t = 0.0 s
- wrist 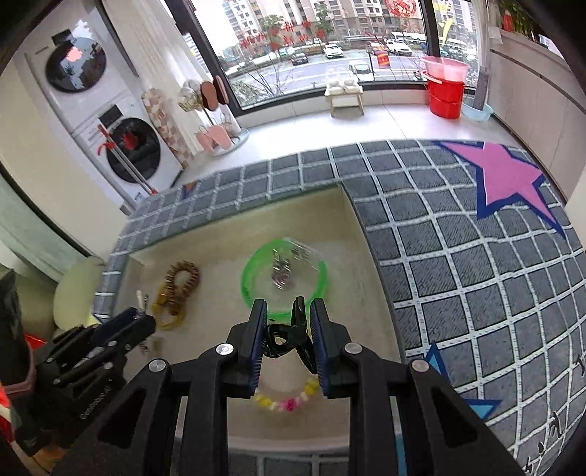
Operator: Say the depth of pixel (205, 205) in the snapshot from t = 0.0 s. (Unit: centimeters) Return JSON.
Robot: {"result_cm": 30.4}
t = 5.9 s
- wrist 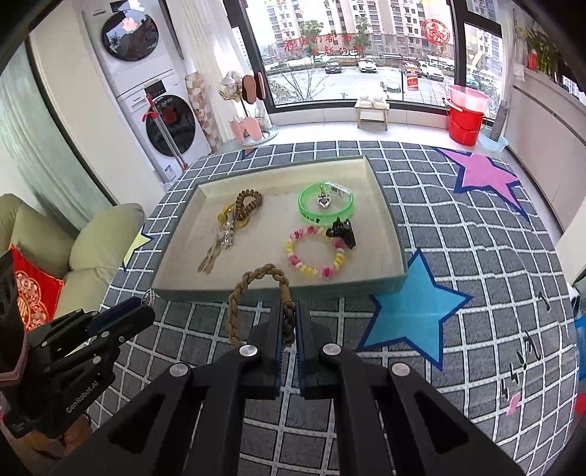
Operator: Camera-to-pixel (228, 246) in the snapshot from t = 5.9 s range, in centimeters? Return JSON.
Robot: {"result_cm": 29.1}
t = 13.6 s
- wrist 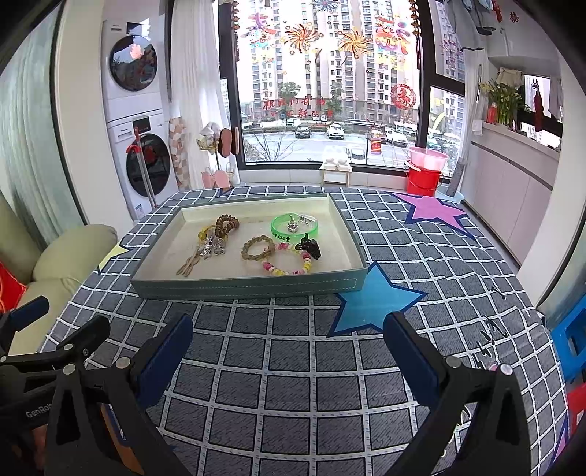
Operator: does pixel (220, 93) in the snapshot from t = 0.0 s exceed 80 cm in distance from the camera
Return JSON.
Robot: {"result": true}
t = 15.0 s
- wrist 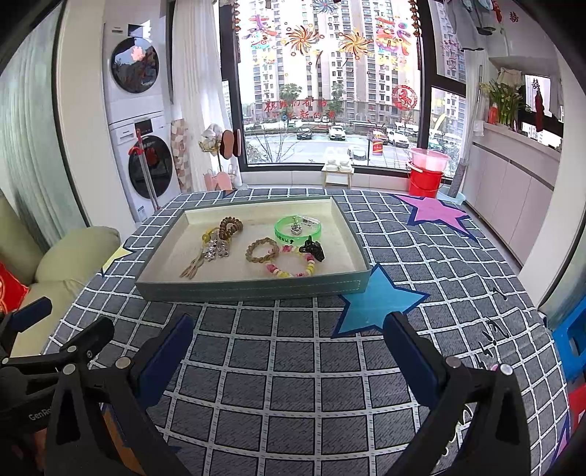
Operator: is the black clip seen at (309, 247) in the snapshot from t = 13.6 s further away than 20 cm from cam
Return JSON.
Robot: {"result": true}
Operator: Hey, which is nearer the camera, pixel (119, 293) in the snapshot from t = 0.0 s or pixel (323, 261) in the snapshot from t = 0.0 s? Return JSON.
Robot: {"result": "pixel (323, 261) in the snapshot from t = 0.0 s"}
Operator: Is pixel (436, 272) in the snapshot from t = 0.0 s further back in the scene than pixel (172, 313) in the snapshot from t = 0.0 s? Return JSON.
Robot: {"result": false}
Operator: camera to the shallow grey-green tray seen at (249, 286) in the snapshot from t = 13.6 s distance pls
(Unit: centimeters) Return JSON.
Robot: {"result_cm": 23.9}
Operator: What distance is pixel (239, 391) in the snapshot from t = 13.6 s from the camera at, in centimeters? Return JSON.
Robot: {"result_cm": 16.3}
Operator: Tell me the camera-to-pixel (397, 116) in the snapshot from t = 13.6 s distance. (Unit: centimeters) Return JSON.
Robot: {"result_cm": 159.5}
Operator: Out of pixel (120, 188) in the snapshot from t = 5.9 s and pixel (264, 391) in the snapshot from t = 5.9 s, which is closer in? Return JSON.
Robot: {"result": "pixel (264, 391) in the snapshot from t = 5.9 s"}
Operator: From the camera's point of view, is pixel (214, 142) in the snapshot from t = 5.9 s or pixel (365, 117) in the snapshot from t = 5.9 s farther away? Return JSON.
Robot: {"result": "pixel (214, 142) in the snapshot from t = 5.9 s"}
